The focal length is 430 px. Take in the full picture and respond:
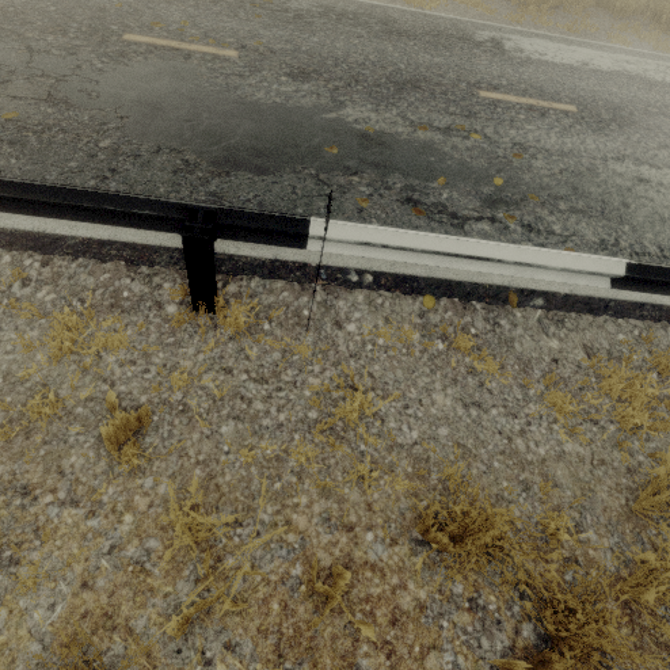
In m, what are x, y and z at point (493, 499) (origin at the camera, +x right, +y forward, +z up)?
(1.10, 3.16, -1.14)

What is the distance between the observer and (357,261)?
13.3ft

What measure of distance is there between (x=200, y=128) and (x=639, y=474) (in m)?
5.28

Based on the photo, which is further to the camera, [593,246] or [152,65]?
[152,65]

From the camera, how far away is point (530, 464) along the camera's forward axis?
3355mm

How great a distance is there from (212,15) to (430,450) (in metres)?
7.16

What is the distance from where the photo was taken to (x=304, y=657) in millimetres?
2510

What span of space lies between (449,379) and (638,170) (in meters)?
4.43

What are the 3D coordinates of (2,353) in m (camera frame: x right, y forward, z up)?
(-2.45, 3.16, -0.12)

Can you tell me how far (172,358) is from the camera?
11.0 feet

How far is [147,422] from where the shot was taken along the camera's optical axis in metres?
2.98

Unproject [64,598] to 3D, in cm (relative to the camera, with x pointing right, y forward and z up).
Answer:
(-148, 246, -143)

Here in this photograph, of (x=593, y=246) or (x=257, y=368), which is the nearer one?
(x=257, y=368)

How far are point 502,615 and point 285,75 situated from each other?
244 inches

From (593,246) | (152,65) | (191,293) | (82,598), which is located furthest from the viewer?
(152,65)

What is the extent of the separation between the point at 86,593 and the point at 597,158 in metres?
6.92

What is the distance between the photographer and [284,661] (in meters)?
2.49

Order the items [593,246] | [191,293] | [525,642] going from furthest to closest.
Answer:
[593,246]
[191,293]
[525,642]

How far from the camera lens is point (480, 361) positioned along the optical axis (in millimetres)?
3814

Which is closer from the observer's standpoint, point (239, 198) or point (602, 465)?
point (602, 465)

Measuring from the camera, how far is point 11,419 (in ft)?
9.57

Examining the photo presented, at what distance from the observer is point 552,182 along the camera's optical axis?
5187mm

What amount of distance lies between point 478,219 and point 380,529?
326 cm
